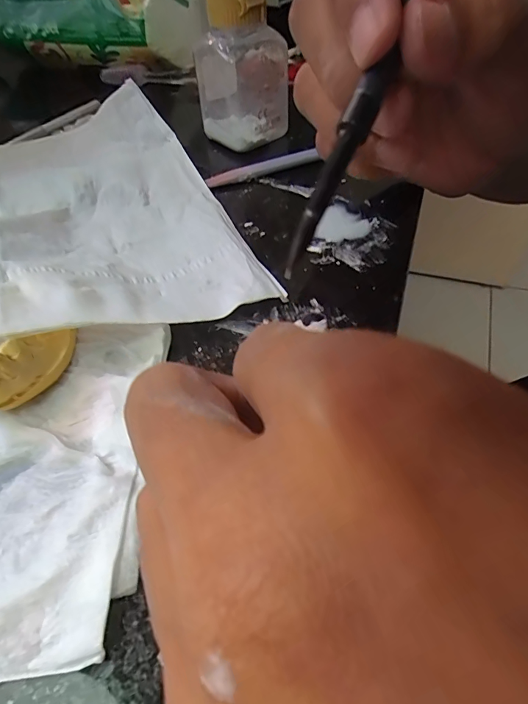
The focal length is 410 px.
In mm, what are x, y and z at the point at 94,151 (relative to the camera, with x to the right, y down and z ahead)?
(-98, -114, 237)

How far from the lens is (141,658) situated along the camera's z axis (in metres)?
0.088

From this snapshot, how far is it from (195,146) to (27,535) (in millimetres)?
355

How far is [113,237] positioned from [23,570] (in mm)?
144

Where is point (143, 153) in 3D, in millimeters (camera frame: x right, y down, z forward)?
(-69, -111, 233)

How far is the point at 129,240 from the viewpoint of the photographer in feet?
0.624

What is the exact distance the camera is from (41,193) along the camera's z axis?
209mm

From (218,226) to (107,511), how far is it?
129mm

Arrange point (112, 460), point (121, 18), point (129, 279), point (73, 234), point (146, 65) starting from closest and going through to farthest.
point (112, 460) < point (129, 279) < point (73, 234) < point (121, 18) < point (146, 65)

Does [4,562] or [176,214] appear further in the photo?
[176,214]

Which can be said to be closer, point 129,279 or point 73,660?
point 73,660

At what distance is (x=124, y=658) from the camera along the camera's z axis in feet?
0.289

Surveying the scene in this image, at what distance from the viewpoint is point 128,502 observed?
0.106 meters

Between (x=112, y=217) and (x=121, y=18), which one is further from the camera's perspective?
(x=121, y=18)

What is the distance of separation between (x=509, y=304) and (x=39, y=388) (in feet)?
3.108

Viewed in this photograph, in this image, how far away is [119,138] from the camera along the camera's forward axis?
242 mm

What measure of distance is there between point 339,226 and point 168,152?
111 mm

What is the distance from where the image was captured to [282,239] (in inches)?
7.43

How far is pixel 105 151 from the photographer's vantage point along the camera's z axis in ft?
0.763

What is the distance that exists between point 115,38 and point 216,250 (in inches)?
9.39

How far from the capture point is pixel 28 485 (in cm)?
11.5

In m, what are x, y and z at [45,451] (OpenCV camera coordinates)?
(-0.066, 0.030, 0.120)

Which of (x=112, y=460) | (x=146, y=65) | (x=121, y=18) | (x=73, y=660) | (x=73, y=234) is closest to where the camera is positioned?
(x=73, y=660)
